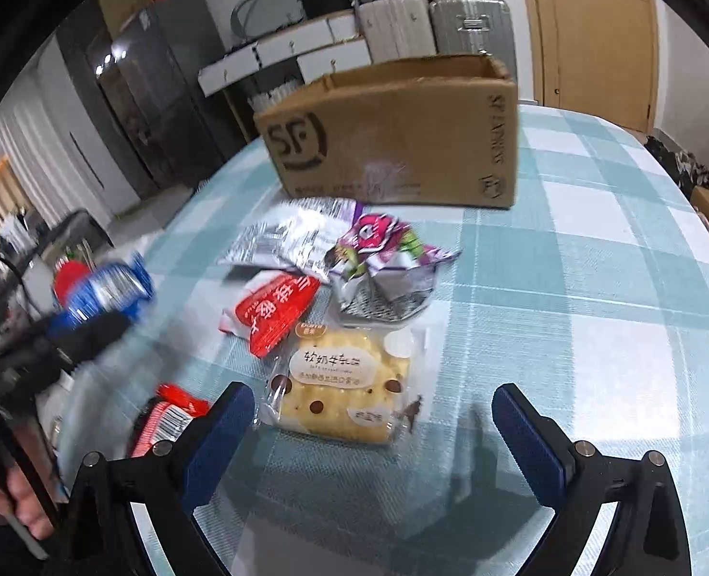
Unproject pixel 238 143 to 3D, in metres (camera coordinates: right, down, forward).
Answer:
(-0.801, -0.987, 1.740)

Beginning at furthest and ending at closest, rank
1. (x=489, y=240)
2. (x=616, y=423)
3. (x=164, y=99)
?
(x=164, y=99)
(x=489, y=240)
(x=616, y=423)

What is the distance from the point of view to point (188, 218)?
40.4 centimetres

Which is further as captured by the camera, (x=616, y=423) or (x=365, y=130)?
(x=365, y=130)

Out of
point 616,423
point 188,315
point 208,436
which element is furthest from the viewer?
point 188,315

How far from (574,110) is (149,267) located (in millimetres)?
2236

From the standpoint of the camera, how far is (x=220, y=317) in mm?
226

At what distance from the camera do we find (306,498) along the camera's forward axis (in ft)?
0.39

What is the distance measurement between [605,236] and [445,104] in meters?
0.15

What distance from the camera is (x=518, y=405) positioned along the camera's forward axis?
8.2 cm

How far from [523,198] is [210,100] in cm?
196.2

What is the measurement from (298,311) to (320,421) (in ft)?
0.21

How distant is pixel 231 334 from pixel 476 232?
7.70 inches

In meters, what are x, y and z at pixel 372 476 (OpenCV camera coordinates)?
(0.007, 0.088, 0.118)

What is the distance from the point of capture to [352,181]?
23.5 centimetres

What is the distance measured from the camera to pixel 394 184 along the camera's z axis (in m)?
0.22

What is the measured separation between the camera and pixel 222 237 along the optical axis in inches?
12.90

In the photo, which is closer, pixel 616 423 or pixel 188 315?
pixel 616 423

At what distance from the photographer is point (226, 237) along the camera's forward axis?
1.060ft

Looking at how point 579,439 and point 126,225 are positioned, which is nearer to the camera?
point 579,439

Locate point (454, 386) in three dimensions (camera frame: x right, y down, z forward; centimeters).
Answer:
(4.9, 4.9, 13.6)

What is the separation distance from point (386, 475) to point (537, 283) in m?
0.14

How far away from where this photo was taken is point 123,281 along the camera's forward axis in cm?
12.1
